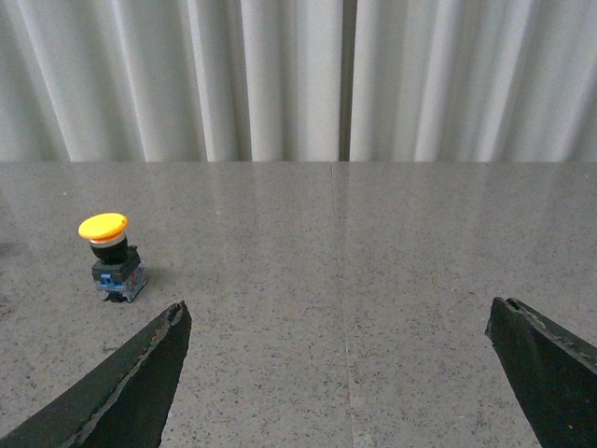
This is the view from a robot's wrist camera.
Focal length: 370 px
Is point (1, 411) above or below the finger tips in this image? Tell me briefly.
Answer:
Point (1, 411) appears below the finger tips in the image.
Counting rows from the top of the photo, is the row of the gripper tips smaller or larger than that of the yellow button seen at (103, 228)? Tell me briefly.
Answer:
The row number is larger for the gripper tips.
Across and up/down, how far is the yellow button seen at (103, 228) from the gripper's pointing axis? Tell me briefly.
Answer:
Move 0.178 m to the left and 0.090 m down.
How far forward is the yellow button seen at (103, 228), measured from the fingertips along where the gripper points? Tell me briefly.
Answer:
About 0.200 m along the axis.
